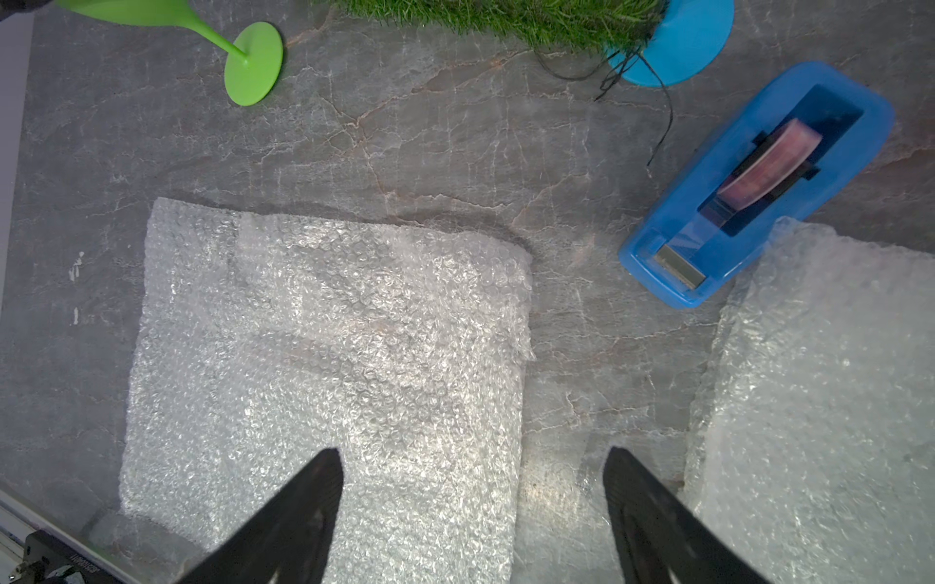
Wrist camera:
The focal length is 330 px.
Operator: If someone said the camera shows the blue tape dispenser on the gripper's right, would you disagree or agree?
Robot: agree
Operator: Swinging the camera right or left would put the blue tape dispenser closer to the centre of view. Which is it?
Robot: right
